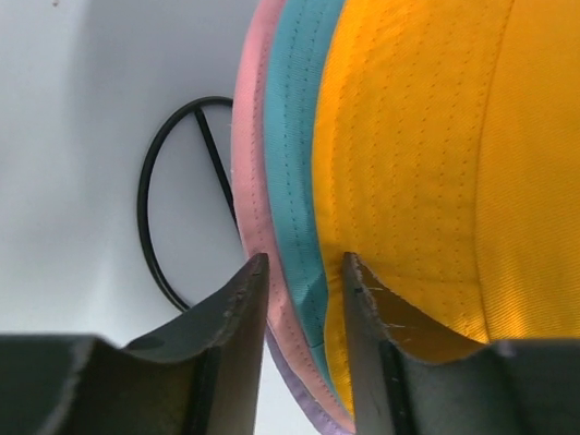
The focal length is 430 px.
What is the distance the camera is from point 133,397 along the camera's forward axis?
4.1 cm

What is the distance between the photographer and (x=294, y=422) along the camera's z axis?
1.127 ft

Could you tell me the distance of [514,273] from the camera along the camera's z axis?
0.356 ft

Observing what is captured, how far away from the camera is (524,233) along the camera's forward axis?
106 mm

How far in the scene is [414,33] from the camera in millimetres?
121

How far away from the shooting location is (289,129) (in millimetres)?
137

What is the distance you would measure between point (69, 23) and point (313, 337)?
0.571 feet

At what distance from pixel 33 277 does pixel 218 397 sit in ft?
0.50

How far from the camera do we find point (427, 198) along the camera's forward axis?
120 mm

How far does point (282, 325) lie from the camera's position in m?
0.14

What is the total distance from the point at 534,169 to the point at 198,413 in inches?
3.85

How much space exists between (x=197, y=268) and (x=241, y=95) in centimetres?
14.2

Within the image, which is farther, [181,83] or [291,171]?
[181,83]

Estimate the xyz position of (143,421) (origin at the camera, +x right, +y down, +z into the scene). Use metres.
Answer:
(-0.015, 0.020, 0.043)

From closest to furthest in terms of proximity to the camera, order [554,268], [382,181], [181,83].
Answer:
[554,268]
[382,181]
[181,83]

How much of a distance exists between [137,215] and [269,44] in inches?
4.84

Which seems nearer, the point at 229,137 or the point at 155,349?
the point at 155,349

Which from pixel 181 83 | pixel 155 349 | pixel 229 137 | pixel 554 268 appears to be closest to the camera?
pixel 155 349

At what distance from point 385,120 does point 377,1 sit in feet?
0.12

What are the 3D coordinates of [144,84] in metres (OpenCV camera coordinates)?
(-0.077, -0.071, 0.226)

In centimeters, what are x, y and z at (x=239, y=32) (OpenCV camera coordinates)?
(-3.5, -12.9, 29.2)

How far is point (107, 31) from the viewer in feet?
0.68

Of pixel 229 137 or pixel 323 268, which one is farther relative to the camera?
pixel 229 137
